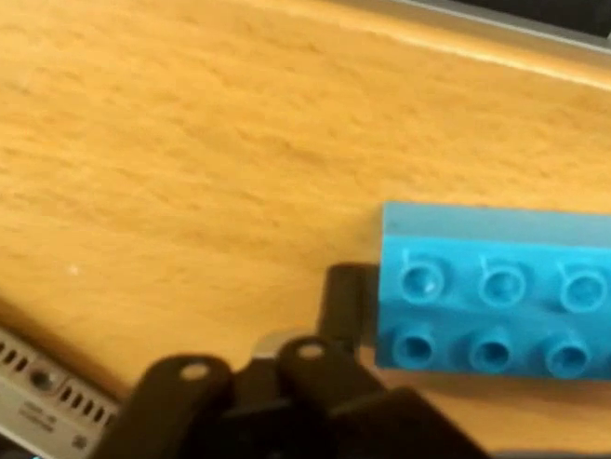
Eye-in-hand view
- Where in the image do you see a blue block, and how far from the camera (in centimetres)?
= [537, 305], 13.9 centimeters
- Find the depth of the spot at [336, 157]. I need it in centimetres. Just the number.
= 15.7
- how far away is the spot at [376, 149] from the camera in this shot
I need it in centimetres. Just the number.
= 15.5
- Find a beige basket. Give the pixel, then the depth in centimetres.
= not in frame
